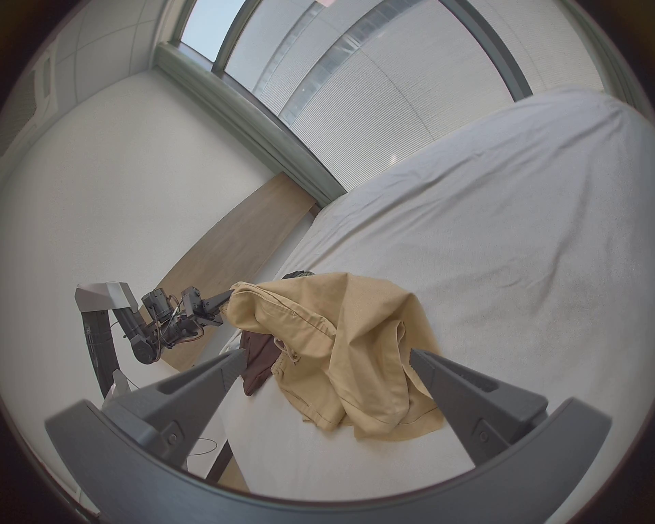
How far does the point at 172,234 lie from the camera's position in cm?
83.5

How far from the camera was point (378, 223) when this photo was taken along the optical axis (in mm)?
549

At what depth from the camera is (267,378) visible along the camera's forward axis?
40.1 cm

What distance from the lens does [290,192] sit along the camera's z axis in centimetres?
135.4

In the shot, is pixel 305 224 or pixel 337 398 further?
pixel 305 224

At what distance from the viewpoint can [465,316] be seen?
18.9cm

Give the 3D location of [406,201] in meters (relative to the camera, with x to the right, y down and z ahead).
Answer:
(0.253, -0.195, 0.518)

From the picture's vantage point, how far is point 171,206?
2.810 ft

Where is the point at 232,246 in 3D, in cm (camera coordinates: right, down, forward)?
(-57.5, -9.5, 99.2)

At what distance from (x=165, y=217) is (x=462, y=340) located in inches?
53.96

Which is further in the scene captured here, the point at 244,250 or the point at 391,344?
the point at 244,250

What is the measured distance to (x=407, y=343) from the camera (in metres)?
0.176

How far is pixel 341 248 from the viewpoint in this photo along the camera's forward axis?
0.633 m

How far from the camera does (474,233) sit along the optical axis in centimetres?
25.5

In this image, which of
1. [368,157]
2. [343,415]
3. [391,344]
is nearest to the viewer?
[391,344]

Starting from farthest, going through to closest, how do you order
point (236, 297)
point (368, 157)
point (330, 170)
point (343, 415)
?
point (330, 170), point (368, 157), point (236, 297), point (343, 415)

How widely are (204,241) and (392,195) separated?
1010 mm

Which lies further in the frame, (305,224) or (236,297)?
(305,224)

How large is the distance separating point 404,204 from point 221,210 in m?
1.114

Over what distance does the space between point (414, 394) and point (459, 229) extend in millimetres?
294

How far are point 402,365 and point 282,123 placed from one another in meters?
1.632

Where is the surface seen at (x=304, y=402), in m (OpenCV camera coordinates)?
(-0.041, 0.252, 0.267)

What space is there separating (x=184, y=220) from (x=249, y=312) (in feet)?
3.289
